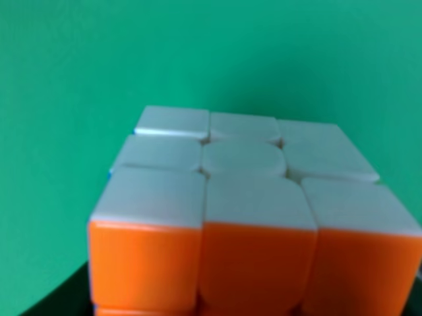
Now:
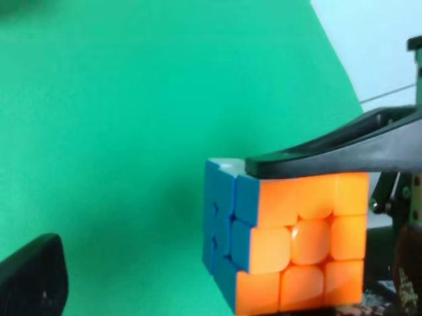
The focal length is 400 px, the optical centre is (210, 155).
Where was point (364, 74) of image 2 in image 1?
out of view
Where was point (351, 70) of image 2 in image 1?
out of view
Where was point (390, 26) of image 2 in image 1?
out of view
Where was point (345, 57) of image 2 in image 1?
out of view
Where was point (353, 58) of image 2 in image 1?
out of view
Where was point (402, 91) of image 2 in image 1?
out of view
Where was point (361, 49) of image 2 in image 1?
out of view
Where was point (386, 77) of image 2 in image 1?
out of view
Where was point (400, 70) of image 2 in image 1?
out of view
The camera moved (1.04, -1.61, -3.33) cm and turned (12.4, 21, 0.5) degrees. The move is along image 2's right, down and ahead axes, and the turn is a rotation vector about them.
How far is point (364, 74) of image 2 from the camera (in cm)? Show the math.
Match in image 1: out of view, so can't triangulate
Estimated depth ≈ 81.5 cm
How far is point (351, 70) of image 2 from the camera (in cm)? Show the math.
Match in image 1: out of view, so can't triangulate
Estimated depth ≈ 82.1 cm
